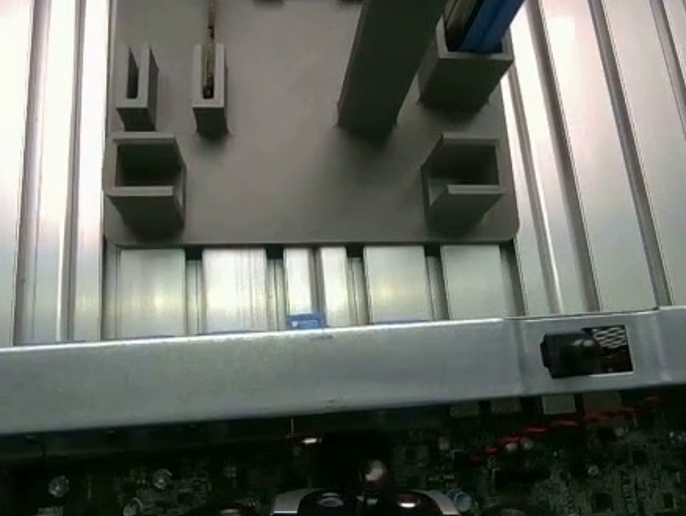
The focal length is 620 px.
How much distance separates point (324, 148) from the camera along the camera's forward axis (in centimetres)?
32.4

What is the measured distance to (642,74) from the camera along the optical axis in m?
0.36

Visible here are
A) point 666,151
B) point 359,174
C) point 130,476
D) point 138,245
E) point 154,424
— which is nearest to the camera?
point 154,424

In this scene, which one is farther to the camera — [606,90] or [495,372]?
[606,90]

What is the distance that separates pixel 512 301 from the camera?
0.32 meters

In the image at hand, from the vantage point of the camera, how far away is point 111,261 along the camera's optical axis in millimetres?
299

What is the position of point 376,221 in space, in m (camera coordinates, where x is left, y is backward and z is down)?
(-0.017, -0.316, -0.018)

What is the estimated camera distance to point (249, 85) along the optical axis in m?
0.33

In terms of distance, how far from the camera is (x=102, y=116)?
0.32m

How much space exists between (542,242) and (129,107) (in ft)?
0.72

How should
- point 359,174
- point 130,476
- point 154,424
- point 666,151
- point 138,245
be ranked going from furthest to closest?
1. point 666,151
2. point 359,174
3. point 138,245
4. point 130,476
5. point 154,424

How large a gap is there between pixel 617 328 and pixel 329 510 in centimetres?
7.3

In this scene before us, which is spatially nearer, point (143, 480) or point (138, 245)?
point (143, 480)

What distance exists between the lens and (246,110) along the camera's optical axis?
324 mm

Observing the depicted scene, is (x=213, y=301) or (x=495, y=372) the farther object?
(x=213, y=301)

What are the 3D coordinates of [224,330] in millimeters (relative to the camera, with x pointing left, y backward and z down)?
(57, -294, 34)

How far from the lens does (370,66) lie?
0.895ft

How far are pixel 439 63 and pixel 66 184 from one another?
0.20 metres

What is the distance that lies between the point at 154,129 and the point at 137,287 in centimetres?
8.1

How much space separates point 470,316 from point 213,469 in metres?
0.14

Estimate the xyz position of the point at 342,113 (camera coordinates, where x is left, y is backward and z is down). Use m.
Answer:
(0.001, -0.319, -0.075)

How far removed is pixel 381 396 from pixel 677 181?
0.29 m

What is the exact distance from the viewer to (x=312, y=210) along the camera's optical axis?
1.028ft
